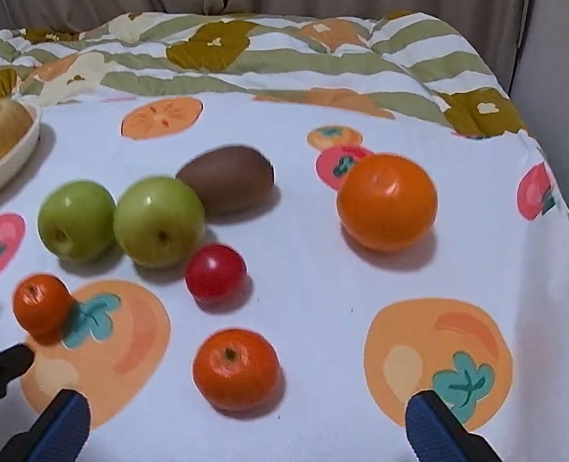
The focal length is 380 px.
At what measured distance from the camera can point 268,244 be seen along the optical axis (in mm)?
235

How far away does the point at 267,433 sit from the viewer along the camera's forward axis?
0.508 ft

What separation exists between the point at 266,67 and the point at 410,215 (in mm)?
701

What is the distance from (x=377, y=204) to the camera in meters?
0.204

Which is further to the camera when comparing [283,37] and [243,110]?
[283,37]

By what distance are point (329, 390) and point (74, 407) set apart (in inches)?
4.79

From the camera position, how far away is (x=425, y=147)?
31.3cm

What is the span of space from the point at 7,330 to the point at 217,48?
0.886 m

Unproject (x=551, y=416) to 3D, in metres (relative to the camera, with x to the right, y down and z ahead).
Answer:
(0.126, 0.077, 0.123)

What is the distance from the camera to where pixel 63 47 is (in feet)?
3.667

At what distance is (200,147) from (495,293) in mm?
252

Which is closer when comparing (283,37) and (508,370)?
(508,370)

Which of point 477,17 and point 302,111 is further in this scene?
point 477,17

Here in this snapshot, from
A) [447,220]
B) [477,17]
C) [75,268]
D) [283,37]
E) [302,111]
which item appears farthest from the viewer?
[477,17]

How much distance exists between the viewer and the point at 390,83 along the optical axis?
2.349ft

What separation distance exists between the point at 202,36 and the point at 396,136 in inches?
33.55

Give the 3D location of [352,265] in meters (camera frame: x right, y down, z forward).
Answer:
(0.041, 0.020, 0.224)

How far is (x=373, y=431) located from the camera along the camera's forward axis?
0.508 ft

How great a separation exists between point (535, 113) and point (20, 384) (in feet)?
4.396

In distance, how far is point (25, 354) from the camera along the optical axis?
5.30 inches

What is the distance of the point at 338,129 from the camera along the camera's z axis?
1.072 ft

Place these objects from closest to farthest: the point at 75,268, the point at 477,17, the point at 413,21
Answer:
1. the point at 75,268
2. the point at 413,21
3. the point at 477,17

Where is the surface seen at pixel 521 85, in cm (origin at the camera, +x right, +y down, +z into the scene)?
(82.9, -53.4, 104.2)
